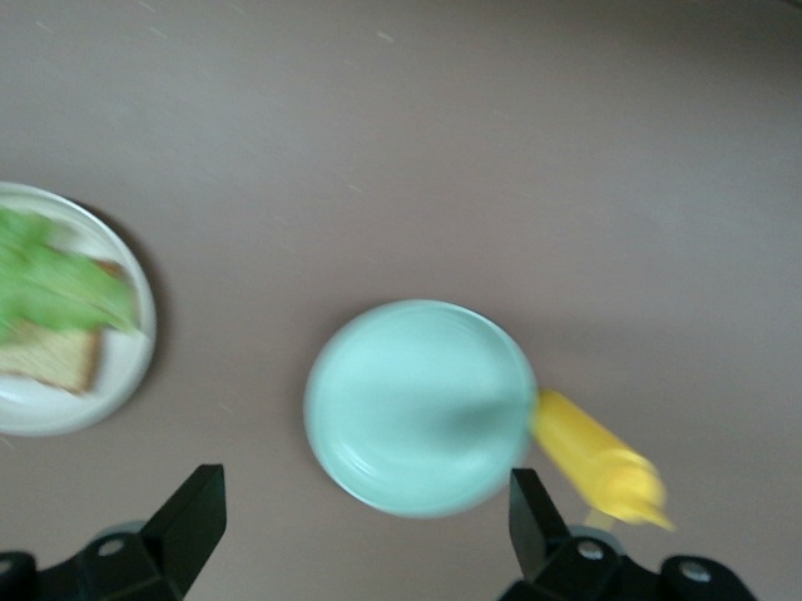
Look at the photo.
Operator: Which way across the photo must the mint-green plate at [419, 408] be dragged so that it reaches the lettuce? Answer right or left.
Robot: left
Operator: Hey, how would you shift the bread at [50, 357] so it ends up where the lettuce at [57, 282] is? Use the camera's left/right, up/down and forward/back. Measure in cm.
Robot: 2.0 centimetres to the right / 6.1 centimetres up / 2.0 centimetres back
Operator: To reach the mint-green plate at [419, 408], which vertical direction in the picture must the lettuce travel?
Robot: down
